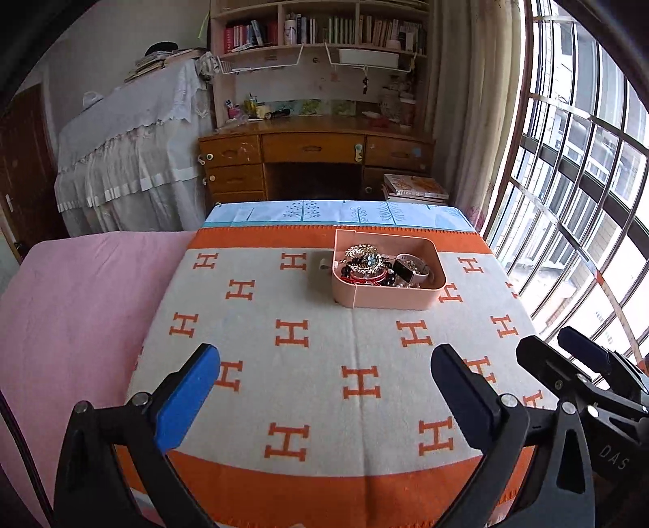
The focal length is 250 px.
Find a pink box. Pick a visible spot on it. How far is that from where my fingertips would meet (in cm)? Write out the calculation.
Where the fingertips would meet: pixel (322, 340), depth ≈ 13.1 cm
Pink box: pixel (352, 295), depth ≈ 34.9 cm
Forward = object depth − fingertip depth = 34.9 − 13.1 = 21.8 cm
Right of the fingertips ≈ 4.2 cm
Down from the fingertips ≈ -0.6 cm
Distance = √(forward² + right² + down²) = √(21.8² + 4.2² + (-0.6)²) = 22.2 cm
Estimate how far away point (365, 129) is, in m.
1.03
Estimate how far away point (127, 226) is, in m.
1.21
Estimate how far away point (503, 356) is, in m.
0.29
